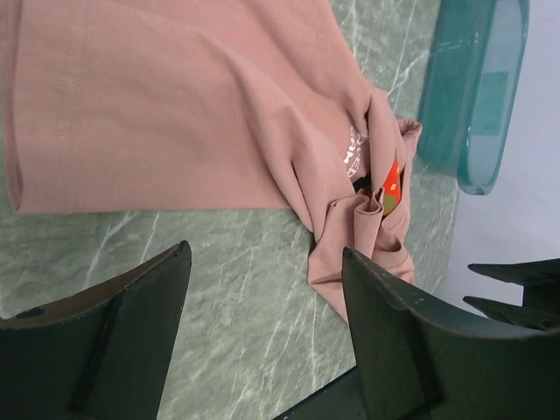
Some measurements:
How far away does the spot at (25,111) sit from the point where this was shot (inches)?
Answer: The spot at (25,111) appears at a camera distance of 6.9 inches.
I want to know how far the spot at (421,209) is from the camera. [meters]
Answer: The spot at (421,209) sits 0.603 meters from the camera.
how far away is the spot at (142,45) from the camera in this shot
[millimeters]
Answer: The estimated depth of the spot at (142,45) from the camera is 205 millimeters.
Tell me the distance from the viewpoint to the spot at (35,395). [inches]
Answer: In this image, the depth of the spot at (35,395) is roughly 2.4 inches.
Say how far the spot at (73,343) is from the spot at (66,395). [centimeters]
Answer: distance from the spot at (73,343) to the spot at (66,395) is roughly 1.1 centimeters
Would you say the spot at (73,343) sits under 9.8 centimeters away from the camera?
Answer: yep
